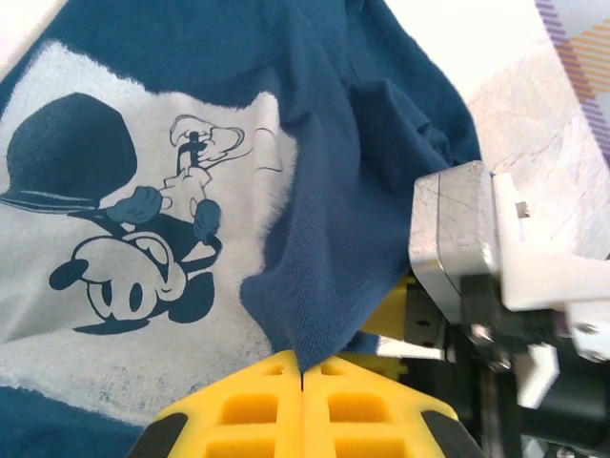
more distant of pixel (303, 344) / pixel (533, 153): pixel (533, 153)
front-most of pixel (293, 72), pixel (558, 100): pixel (293, 72)
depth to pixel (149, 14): 22 cm
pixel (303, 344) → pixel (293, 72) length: 20 cm
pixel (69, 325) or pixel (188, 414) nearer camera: pixel (188, 414)
